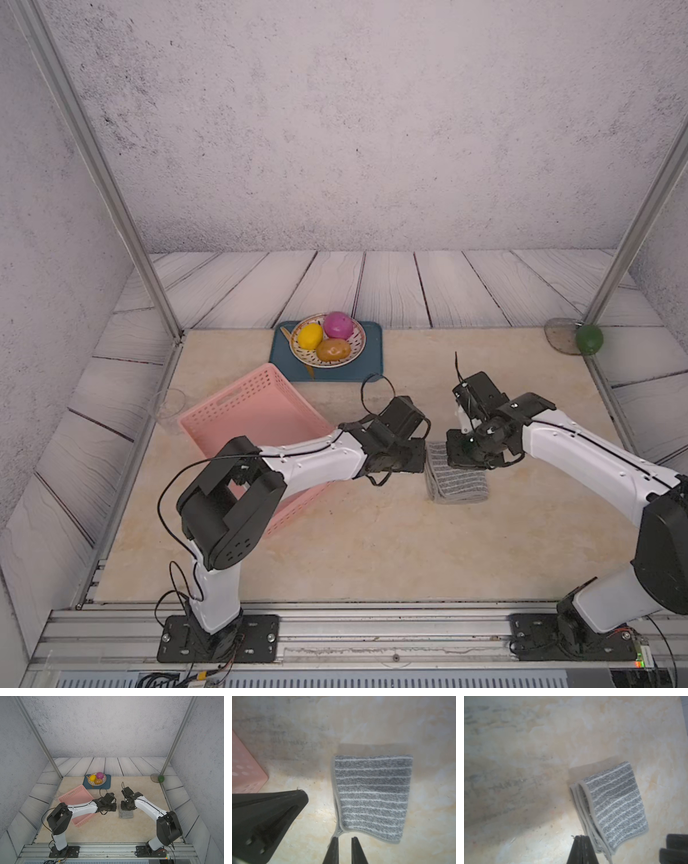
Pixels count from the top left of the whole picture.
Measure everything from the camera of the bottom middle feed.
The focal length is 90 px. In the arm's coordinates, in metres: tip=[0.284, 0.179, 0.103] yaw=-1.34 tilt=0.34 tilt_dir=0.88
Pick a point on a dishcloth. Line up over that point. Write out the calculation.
Dishcloth: at (372, 796)
Going straight down, the gripper lands at: (357, 805)
Error right in the image: about 0.025 m
Error up in the image: about 0.018 m
Image right, in the arm's axes = (cos(yaw), sin(yaw)) = (cos(-1.34), sin(-1.34)) = (0.229, -0.973)
Image up, in the arm's axes = (-sin(yaw), cos(yaw)) = (0.973, 0.229)
Move = error right * image right + error up * image up = 0.025 * (0.229, -0.973) + 0.018 * (0.973, 0.229) = (0.023, -0.020) m
Target = tip + move = (0.284, 0.179) + (0.023, -0.020) = (0.307, 0.159) m
Distance to move = sqrt(0.023^2 + (-0.020)^2) = 0.030 m
Lined up before moving (within 0.02 m)? 0.030 >= 0.02, so no
